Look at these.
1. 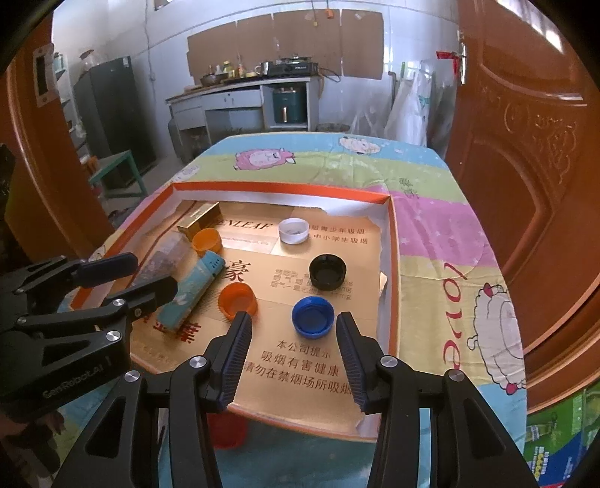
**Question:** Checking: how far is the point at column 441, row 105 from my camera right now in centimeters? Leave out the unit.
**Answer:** 103.1

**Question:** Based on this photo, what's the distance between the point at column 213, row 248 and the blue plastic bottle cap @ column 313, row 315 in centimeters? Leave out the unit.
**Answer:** 11.8

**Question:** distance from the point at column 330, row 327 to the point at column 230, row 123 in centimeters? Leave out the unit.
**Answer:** 211.9

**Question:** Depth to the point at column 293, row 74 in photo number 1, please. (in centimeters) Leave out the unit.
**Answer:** 116.5

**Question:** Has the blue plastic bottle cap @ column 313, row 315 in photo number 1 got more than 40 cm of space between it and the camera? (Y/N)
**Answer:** N

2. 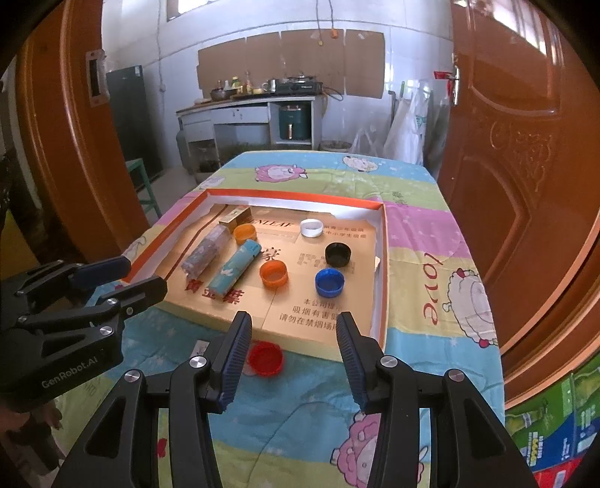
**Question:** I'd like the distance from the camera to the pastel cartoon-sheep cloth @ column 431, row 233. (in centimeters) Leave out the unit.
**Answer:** 31.9

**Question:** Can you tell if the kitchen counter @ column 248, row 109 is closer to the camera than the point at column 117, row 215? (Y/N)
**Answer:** N

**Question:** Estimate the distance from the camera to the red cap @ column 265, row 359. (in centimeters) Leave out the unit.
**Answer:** 18.9

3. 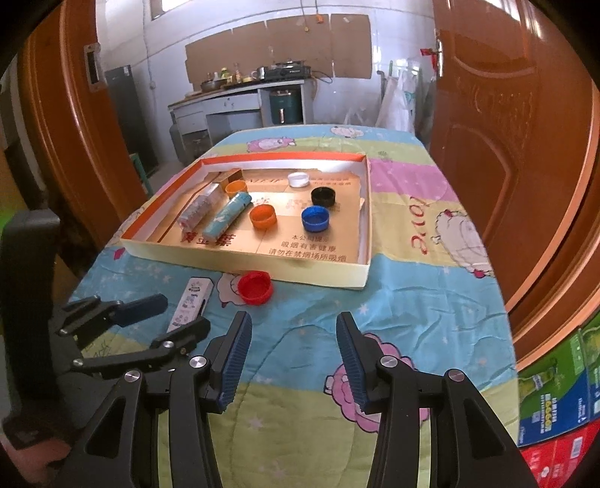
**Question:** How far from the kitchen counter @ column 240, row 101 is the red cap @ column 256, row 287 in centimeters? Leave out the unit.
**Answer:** 176.9

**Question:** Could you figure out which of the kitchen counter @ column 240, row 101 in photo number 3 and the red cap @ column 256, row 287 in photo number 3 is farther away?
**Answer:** kitchen counter

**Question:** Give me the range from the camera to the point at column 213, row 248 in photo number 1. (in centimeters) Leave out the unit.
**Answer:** 21.6

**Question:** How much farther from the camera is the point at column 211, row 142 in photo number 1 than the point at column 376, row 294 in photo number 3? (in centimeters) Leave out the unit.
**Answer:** 148.7

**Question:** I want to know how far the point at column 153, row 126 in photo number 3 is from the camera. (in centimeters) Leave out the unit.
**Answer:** 213.1

